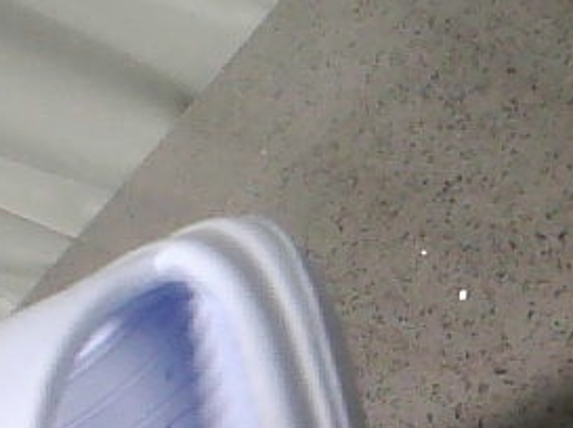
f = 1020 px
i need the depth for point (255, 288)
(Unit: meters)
~0.117 m
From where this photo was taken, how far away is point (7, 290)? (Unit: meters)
~0.982 m
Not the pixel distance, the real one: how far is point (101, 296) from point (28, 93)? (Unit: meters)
~0.646 m
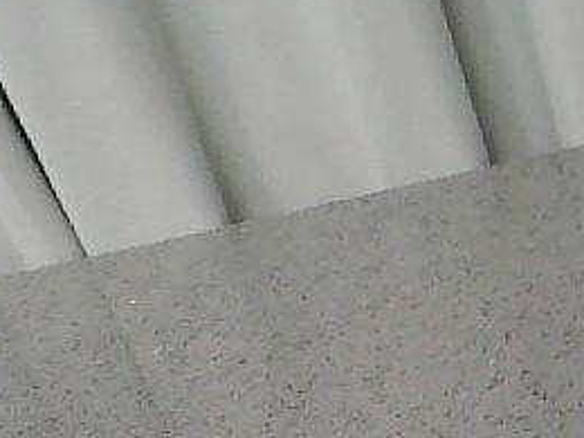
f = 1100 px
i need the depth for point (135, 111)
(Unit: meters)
~0.671 m
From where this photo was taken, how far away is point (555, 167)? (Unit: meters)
~0.624 m
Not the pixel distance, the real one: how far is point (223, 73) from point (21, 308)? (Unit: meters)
~0.188 m
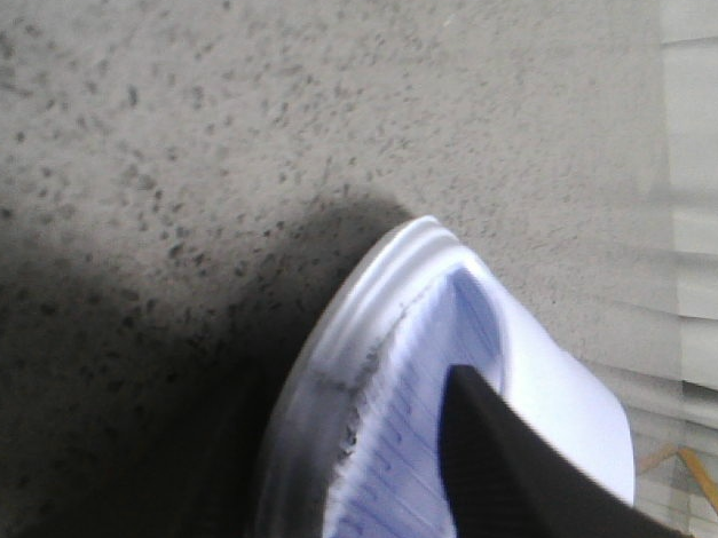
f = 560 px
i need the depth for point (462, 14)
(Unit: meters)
~0.180 m
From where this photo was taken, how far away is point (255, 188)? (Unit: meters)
~0.122 m
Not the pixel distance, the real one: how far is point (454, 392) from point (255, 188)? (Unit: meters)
~0.062 m
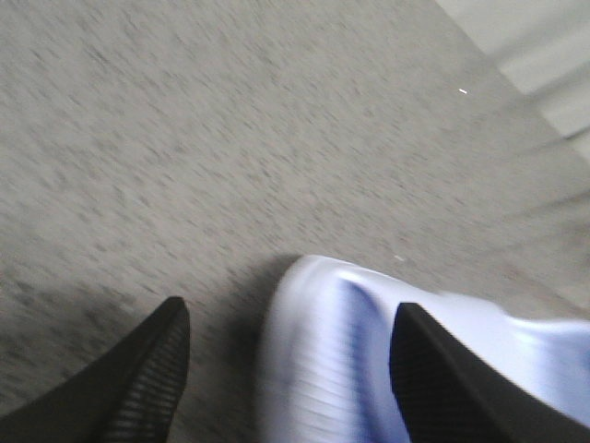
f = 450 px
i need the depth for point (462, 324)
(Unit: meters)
~0.198 m
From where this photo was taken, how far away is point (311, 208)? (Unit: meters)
~0.233 m
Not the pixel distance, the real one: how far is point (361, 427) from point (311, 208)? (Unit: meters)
~0.107 m
